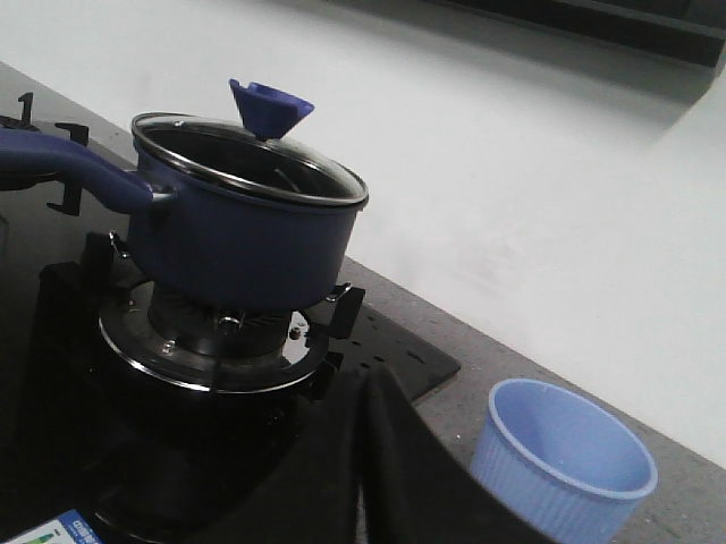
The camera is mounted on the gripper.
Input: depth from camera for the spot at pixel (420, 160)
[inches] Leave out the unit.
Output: 24.4
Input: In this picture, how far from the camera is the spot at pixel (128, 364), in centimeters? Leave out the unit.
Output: 38.2
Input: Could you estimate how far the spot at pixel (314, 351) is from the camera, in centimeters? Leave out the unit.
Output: 45.1
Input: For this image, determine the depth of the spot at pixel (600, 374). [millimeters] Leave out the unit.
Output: 544
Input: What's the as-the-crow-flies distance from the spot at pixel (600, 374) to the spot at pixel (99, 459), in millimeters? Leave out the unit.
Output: 444
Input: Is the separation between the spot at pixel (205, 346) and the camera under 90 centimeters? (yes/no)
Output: Yes
